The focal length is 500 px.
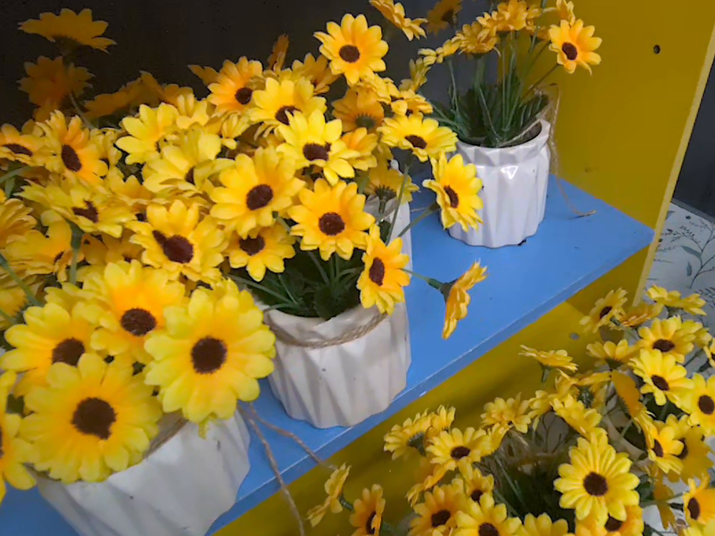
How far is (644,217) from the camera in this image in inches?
15.57

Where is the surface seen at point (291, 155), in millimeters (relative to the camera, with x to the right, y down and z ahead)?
(-25, -43, 216)

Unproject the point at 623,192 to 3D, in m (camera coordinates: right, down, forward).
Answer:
(0.227, -0.060, 0.404)

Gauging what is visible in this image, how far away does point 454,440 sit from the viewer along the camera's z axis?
0.948 feet

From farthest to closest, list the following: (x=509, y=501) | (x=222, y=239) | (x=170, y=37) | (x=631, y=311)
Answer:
1. (x=170, y=37)
2. (x=631, y=311)
3. (x=509, y=501)
4. (x=222, y=239)

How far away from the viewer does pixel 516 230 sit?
388 millimetres

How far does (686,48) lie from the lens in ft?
1.046

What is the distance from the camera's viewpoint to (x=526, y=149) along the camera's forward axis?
35.6 centimetres

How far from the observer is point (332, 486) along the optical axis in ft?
0.982

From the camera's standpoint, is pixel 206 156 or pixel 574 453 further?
pixel 574 453

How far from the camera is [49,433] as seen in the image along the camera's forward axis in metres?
0.169

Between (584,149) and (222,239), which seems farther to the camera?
(584,149)

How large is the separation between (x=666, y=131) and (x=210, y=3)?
1.328ft

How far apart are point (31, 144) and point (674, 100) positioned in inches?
15.41

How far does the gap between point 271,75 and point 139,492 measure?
19.1cm

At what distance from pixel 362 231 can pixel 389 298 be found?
0.101 feet

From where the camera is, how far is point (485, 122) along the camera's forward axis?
0.377 metres

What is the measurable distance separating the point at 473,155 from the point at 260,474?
24.1 cm

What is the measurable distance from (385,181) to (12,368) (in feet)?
0.607

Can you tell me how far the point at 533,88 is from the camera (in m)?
0.379

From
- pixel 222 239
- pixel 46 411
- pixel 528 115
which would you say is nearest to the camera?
pixel 46 411

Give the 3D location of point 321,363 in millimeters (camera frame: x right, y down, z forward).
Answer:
(-16, 47, 266)

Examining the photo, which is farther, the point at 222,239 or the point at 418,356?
the point at 418,356
